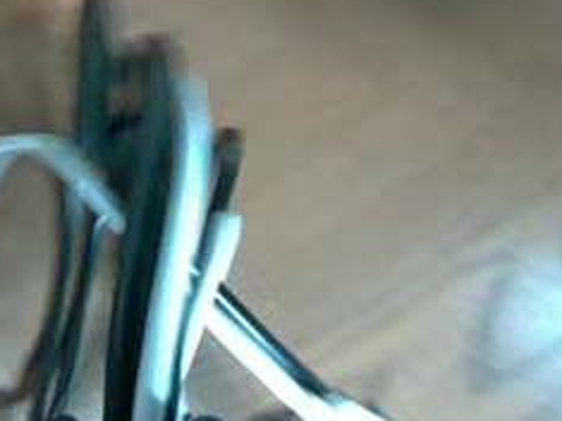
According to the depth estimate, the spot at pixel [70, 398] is 247mm from the camera.
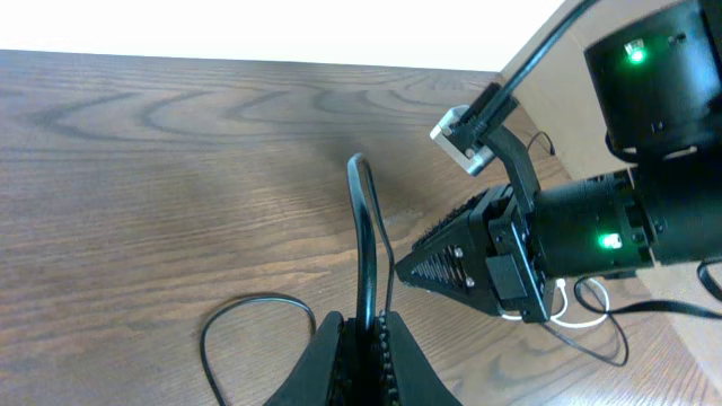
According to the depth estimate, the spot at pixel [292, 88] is 568mm from the camera.
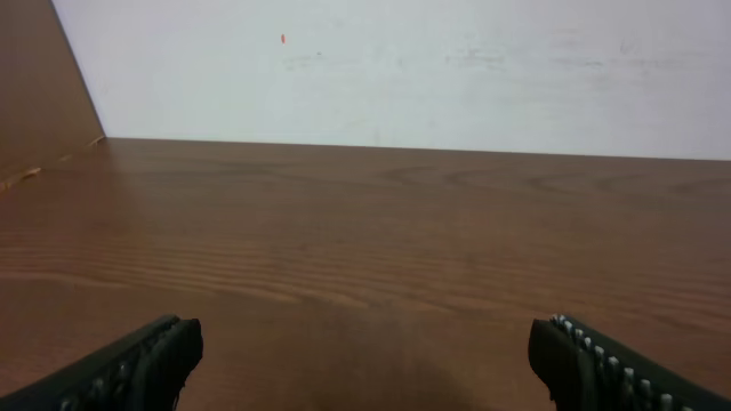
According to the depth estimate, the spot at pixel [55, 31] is 562mm from the camera.
